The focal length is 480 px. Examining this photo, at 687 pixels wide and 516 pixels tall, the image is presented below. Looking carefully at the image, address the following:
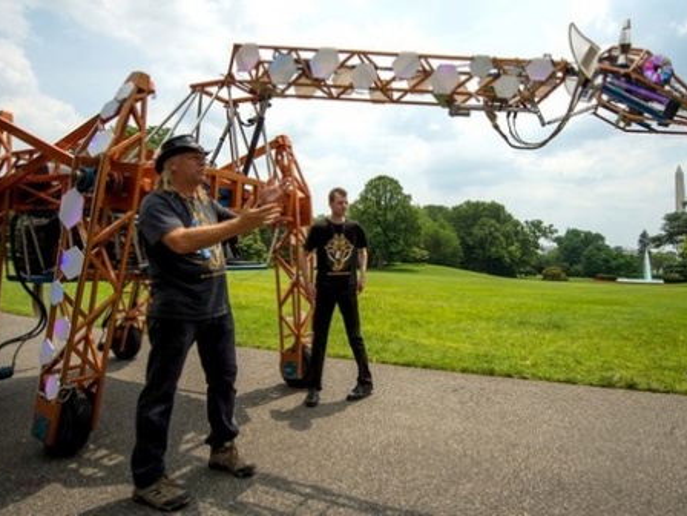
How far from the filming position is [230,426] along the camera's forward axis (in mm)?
4081

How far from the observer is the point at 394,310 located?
1694 centimetres

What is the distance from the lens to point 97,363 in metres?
4.77

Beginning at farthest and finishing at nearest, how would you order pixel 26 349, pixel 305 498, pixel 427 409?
1. pixel 26 349
2. pixel 427 409
3. pixel 305 498

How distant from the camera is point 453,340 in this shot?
10821 mm

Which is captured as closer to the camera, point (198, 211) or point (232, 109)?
point (198, 211)

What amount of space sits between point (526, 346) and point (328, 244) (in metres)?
6.01

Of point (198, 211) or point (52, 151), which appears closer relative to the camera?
point (198, 211)

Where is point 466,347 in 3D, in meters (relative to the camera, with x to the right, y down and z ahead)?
(2.55, 1.85, 9.71)

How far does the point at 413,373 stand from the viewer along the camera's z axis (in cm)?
740

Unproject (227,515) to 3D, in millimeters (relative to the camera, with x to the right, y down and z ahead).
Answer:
(-787, 1766, 3362)

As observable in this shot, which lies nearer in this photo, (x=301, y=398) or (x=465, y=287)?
(x=301, y=398)

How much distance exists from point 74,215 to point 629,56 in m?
5.32

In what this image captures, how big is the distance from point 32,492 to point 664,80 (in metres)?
6.27

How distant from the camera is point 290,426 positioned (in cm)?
510

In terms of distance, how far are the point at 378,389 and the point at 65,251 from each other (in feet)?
13.2

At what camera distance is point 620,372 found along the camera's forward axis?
7475 millimetres

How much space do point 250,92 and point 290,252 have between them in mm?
2091

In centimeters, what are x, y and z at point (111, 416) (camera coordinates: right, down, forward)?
(-255, 175, 549)

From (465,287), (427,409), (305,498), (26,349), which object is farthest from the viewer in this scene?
(465,287)

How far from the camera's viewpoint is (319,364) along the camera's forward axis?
5.95 metres

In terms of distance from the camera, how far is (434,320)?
570 inches

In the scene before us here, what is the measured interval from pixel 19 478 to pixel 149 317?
1.75 metres
